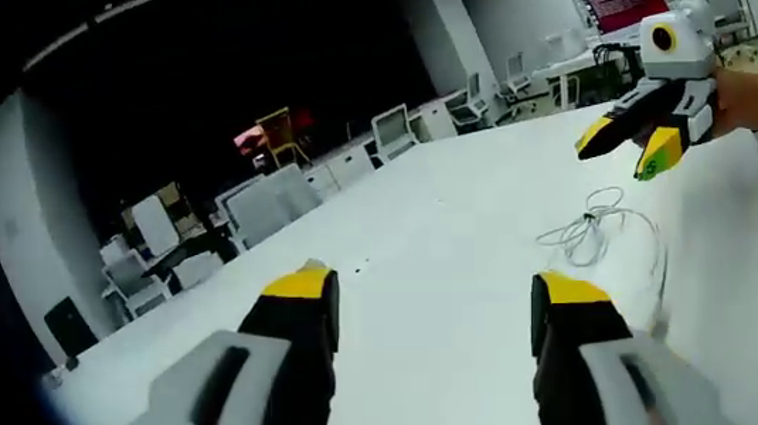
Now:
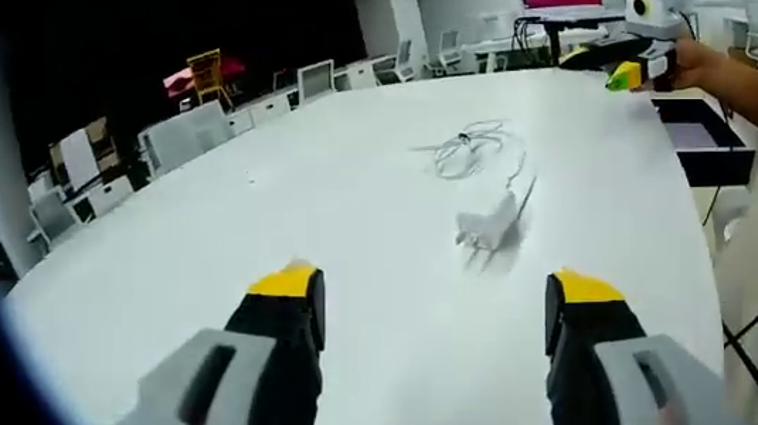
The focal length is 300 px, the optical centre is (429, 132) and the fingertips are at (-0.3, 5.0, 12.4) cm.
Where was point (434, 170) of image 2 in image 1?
[562, 257]
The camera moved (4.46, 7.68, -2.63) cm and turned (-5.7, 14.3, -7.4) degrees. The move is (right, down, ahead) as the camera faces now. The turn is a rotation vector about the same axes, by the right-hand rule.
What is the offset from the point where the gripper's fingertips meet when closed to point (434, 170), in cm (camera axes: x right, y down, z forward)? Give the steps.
Match in image 1: (562, 257)
Lens distortion: too large to triangulate
Estimated depth ≈ 36.8 cm
Right of the camera = (x - centre x) × depth / focal length = (434 - 429) × 36.8 / 300 = 0.6 cm
Down from the camera = (y - centre y) × depth / focal length = (170 - 132) × 36.8 / 300 = 4.7 cm
From the fingertips = (right, down, depth) - fingertips = (0.6, 4.7, 36.8) - (-0.3, 5.0, 12.4) = (0.9, -0.3, 24.4) cm
Between the fingers? no
